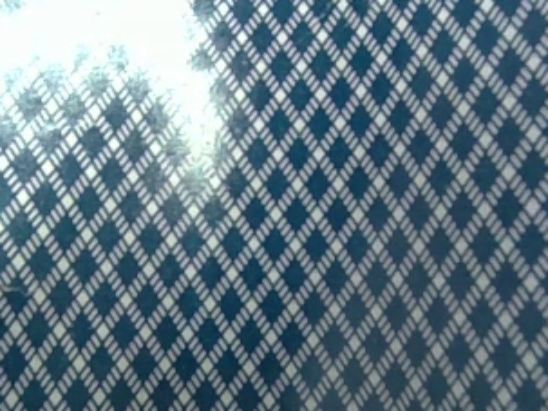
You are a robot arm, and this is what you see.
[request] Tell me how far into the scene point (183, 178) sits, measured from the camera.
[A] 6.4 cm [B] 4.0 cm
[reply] [A] 6.4 cm
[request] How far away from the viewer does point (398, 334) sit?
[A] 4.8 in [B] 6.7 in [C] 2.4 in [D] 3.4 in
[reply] [C] 2.4 in
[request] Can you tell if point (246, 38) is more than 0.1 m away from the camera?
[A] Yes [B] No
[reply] [B] No
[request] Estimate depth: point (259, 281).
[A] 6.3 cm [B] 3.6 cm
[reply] [A] 6.3 cm
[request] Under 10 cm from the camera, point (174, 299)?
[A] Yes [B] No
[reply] [A] Yes
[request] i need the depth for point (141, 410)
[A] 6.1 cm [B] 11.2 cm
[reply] [A] 6.1 cm
